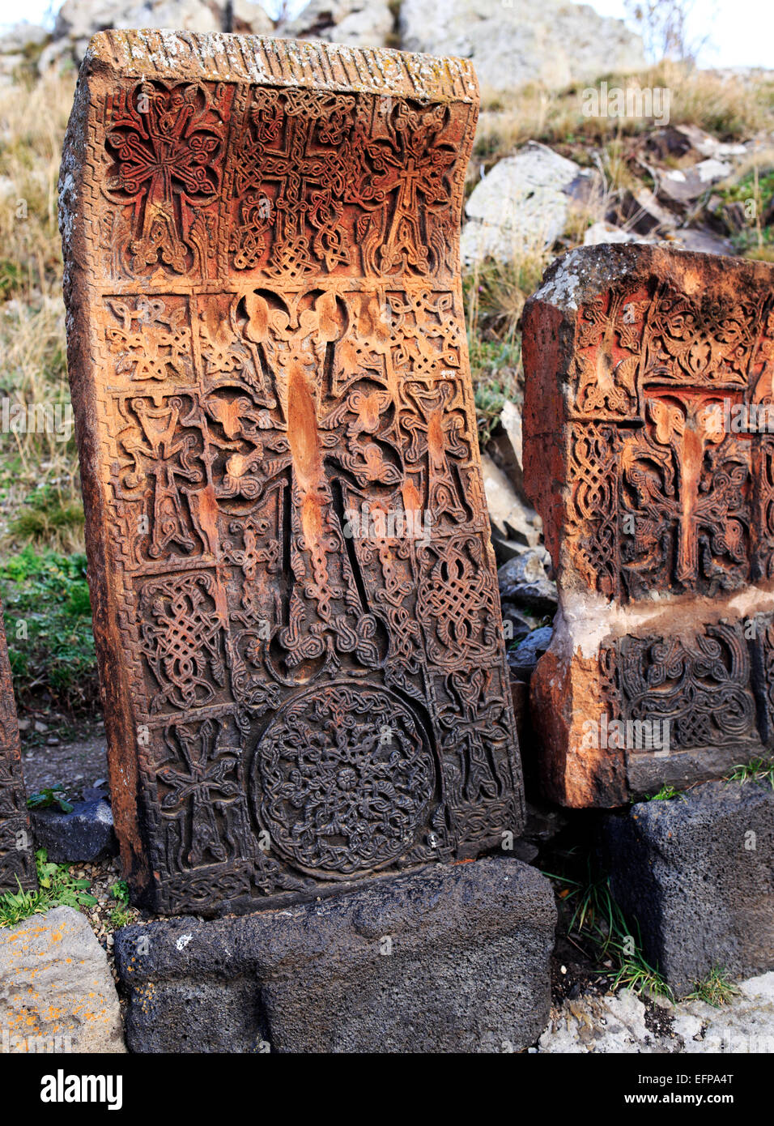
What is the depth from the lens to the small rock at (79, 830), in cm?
248.0
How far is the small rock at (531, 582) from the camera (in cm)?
395.7
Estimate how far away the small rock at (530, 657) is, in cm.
336.7
